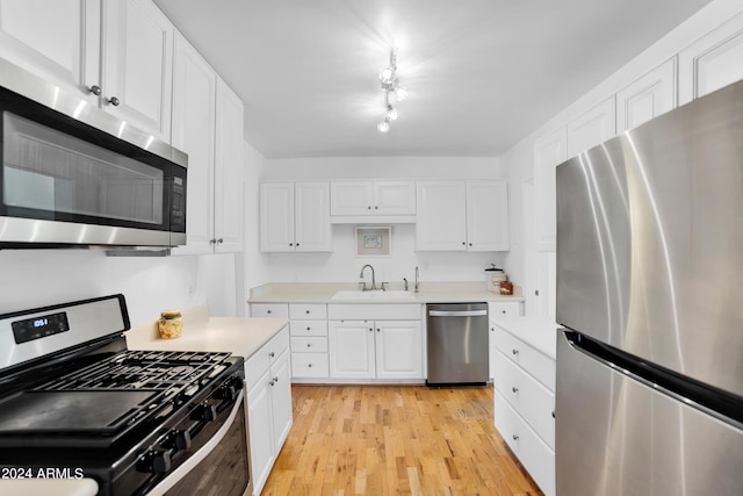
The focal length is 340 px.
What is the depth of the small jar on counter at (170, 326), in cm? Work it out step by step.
Edges: (170, 310), (170, 339)
Actual span ≈ 16.0 cm
Span in pixels = 339 − 310 = 29 px
Distance from the camera = focal length × actual span / span in pixels = 340 × 16.0 / 29 = 187.6 cm
